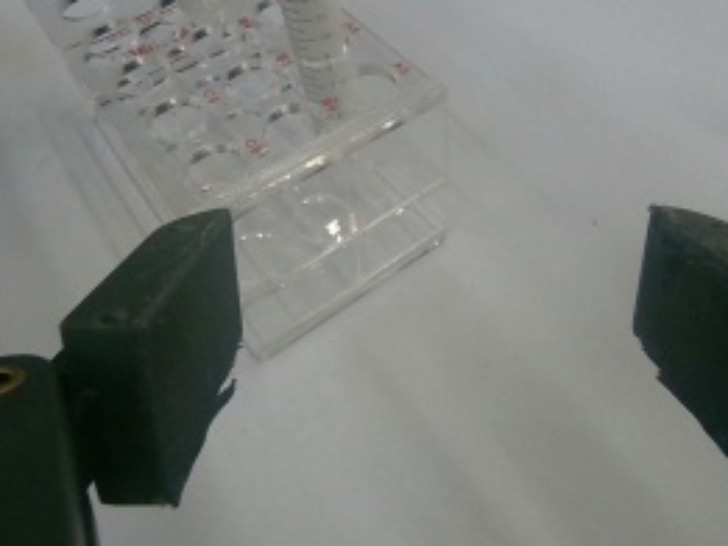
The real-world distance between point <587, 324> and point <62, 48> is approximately 19.2cm.
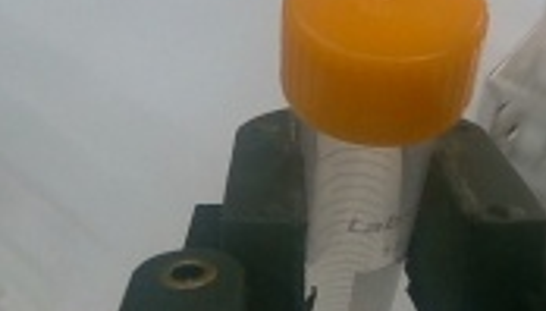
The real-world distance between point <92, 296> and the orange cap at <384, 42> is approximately 20.7cm.
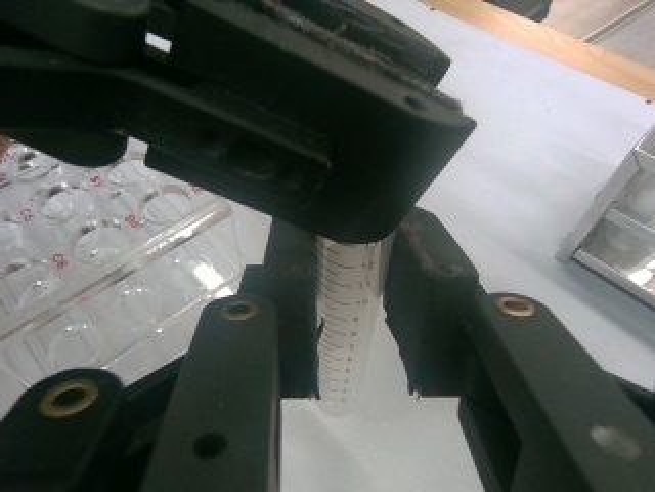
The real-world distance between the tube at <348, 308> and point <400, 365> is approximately 10.6cm.
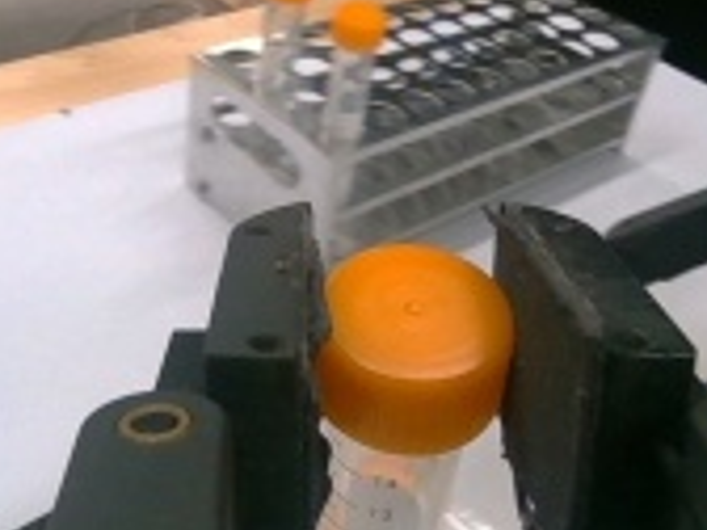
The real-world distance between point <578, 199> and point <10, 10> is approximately 193.9cm.
